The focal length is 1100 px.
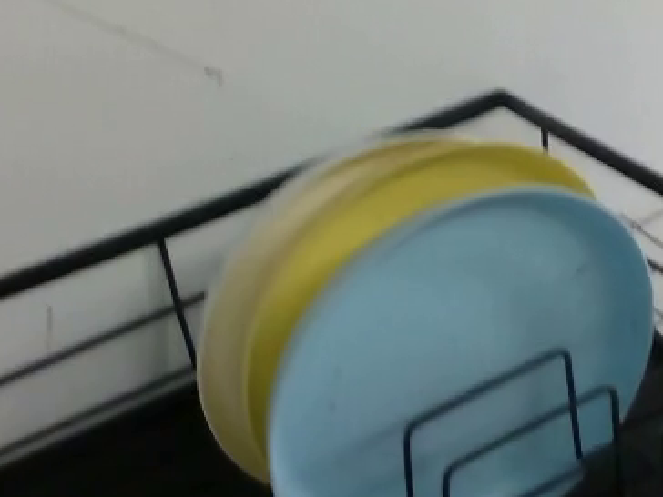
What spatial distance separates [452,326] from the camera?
464 mm

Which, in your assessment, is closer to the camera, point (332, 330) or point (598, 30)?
point (332, 330)

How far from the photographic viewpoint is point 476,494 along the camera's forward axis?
501 mm

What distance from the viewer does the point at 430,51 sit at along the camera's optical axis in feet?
1.929

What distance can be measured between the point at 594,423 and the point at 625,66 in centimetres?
23.9

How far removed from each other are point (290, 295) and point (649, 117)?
0.343 meters

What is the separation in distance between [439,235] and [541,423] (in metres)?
0.120

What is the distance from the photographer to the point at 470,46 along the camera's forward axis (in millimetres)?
597

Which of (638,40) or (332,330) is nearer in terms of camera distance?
(332,330)

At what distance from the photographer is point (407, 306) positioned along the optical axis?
447mm

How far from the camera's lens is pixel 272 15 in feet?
1.761

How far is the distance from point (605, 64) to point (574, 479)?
25.5 centimetres

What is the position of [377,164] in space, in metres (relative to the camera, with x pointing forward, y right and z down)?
(0.455, 0.019, -0.034)

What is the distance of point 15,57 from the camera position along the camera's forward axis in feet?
1.619

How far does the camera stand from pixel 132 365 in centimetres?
60.3

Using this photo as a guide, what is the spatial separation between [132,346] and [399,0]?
22.9 cm

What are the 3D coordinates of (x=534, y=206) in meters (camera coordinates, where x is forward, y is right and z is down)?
(0.450, 0.082, -0.017)

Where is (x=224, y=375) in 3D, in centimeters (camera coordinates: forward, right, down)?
(45.5, -4.4, 5.3)

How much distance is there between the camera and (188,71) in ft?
1.743

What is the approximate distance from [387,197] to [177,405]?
240 millimetres

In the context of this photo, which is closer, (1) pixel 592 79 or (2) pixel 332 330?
(2) pixel 332 330
